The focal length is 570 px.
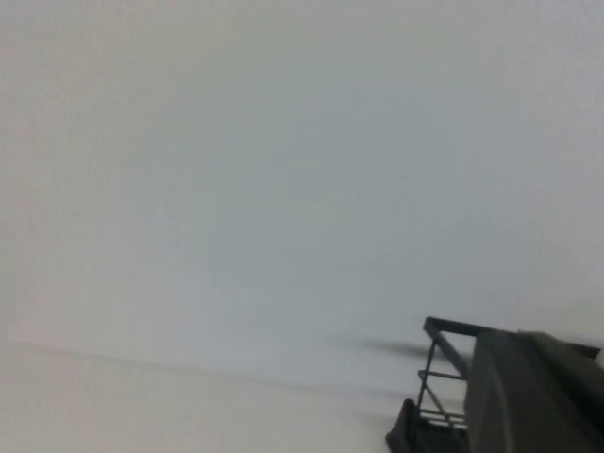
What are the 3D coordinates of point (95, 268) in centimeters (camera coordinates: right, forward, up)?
(-19.3, 54.7, -3.3)

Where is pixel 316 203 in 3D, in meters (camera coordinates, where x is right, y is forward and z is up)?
(0.018, 0.563, 0.030)

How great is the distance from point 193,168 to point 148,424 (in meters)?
0.234

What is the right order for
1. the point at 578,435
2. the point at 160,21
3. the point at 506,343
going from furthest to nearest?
the point at 160,21
the point at 506,343
the point at 578,435

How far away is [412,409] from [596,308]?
0.245m

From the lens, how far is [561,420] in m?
0.077

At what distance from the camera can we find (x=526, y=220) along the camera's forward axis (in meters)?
0.598

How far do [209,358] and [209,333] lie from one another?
1.07 inches

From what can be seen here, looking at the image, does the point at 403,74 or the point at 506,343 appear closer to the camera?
the point at 506,343

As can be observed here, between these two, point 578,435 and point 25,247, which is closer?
point 578,435

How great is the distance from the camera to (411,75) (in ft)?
1.789

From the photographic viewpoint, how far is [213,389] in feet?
1.903

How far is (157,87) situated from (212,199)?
11.3cm

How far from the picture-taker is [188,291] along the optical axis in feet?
1.860

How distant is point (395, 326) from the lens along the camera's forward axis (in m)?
0.610

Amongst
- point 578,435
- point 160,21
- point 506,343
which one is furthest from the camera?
point 160,21

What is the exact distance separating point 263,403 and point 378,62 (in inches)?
13.93

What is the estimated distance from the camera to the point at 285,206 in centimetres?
55.9

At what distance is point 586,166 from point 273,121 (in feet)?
1.071

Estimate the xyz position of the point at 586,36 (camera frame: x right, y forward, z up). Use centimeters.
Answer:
(27.9, 55.6, 19.2)

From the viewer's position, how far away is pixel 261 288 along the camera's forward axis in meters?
0.578

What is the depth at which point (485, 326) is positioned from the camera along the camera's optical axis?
621 millimetres

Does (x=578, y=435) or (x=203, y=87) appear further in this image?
(x=203, y=87)
